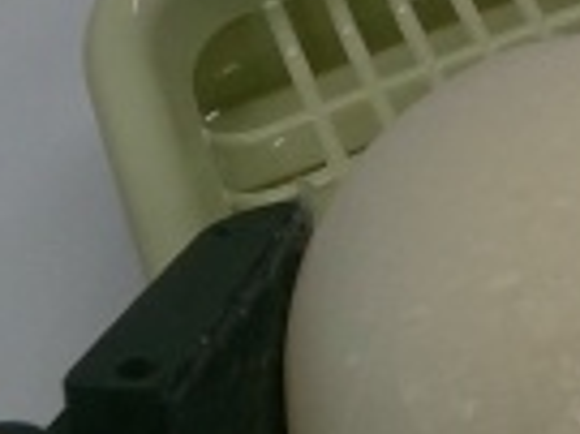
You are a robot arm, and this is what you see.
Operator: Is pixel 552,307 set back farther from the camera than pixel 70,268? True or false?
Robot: False
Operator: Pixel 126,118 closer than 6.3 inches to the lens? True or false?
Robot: True
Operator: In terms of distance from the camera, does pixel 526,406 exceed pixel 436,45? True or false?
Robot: False
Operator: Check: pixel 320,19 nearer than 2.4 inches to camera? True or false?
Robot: False
